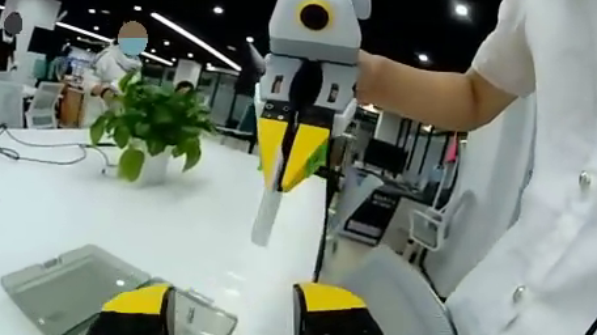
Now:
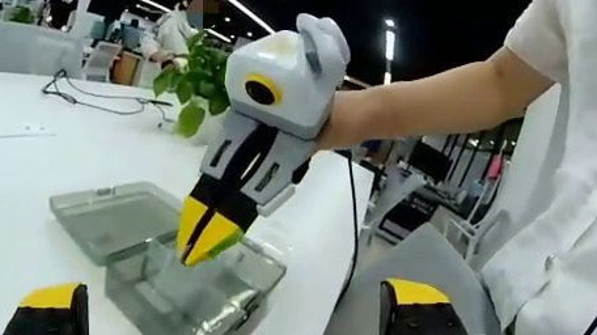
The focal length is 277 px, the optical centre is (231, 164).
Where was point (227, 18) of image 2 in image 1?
[166, 42]
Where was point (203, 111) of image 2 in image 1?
[142, 154]
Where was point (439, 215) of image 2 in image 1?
[402, 208]
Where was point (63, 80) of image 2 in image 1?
[4, 134]
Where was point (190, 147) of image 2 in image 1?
[135, 191]
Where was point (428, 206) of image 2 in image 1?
[390, 200]
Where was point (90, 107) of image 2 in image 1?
[33, 162]
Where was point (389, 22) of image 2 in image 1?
hidden
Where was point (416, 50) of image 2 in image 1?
hidden
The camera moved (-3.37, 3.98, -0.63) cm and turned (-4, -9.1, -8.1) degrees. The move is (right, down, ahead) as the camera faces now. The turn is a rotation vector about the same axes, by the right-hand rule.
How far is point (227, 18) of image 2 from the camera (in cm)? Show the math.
In image 1: (166, 42)
Lens distortion: too large to triangulate
Depth: about 513.3 cm
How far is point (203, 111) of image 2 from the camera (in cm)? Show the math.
In image 1: (142, 154)
Lens distortion: small
Corrected for the turn = (142, 154) rotated by (4, 9.1, 8.1) degrees = (192, 126)
Parallax in y = 126 - 111 = 15 px
Pixels from centre = 126 - 164 = -38 px
Depth = (focal length * move down - pixels from centre * move ahead) / parallax = (277 * 3.98 - (-38) * (-0.63)) / 15 = (1102.46 - 23.94) / 15 = 1078.52 / 15 = 71.9 cm
